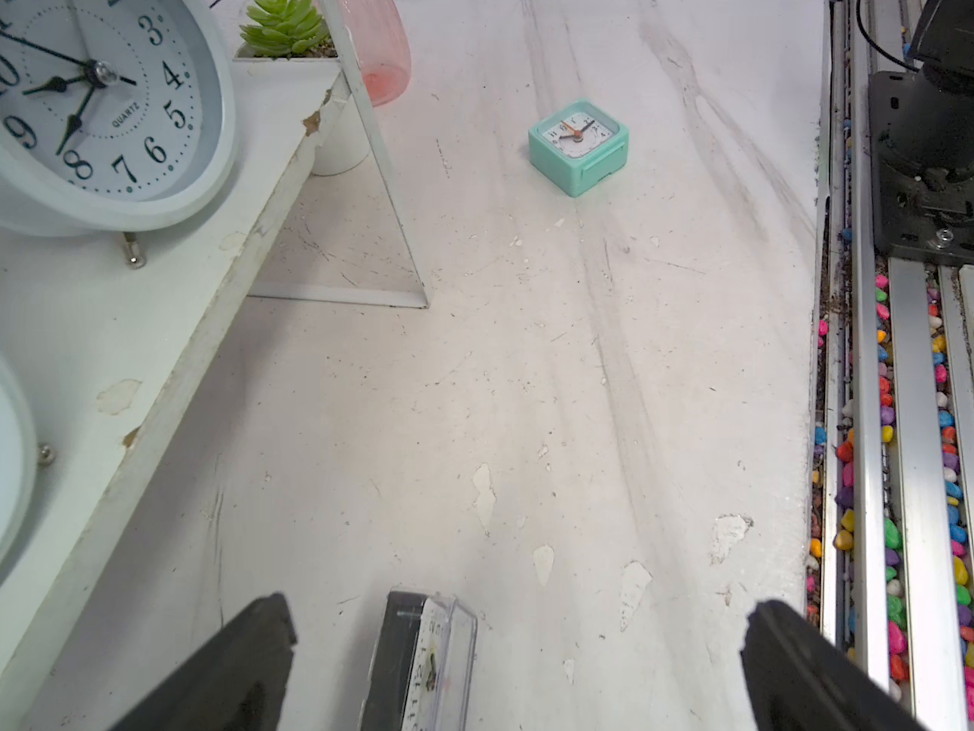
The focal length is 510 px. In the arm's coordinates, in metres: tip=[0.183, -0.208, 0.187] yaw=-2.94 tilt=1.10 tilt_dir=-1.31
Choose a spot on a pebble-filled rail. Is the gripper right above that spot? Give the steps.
Pebble-filled rail: at (846, 443)
Where the gripper would land: (569, 693)
Gap right in the image ≈ 0.170 m
Gap up in the image ≈ 0.116 m
Image right, in the arm's axes = (cos(yaw), sin(yaw)) = (cos(-2.94), sin(-2.94)) = (-0.980, -0.200)
Image up, in the arm's axes = (-sin(yaw), cos(yaw)) = (0.200, -0.980)
Move = gap right × image right + gap up × image up = 0.170 × (-0.980, -0.200) + 0.116 × (0.200, -0.980) = (-0.143, -0.148) m
New position = tip + move = (0.183, -0.208) + (-0.143, -0.148) = (0.040, -0.356) m
Distance to move = √((-0.143)² + (-0.148)²) = 0.206 m
Lined up (within 0.02 m)? 0.206 ≥ 0.02, so no
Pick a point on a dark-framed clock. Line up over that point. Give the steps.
Dark-framed clock: at (416, 682)
Where the gripper would land: (569, 693)
Gap right in the image ≈ -0.058 m
Gap up in the image ≈ 0.002 m
Image right, in the arm's axes = (cos(yaw), sin(yaw)) = (cos(-2.94), sin(-2.94)) = (-0.980, -0.200)
Image up, in the arm's axes = (-sin(yaw), cos(yaw)) = (0.200, -0.980)
Move = gap right × image right + gap up × image up = -0.058 × (-0.980, -0.200) + 0.002 × (0.200, -0.980) = (0.057, 0.010) m
New position = tip + move = (0.183, -0.208) + (0.057, 0.010) = (0.240, -0.198) m
Distance to move = √(0.057² + 0.010²) = 0.058 m
Lined up to begin with (within 0.02 m)? 0.058 ≥ 0.02, so no
